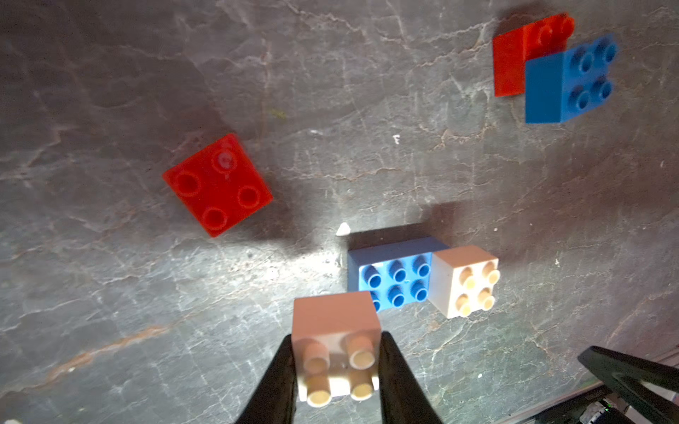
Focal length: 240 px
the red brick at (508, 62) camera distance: 5.5 inches.
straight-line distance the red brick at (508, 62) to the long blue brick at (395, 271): 5.2 inches.
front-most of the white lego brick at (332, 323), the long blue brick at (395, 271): The white lego brick.
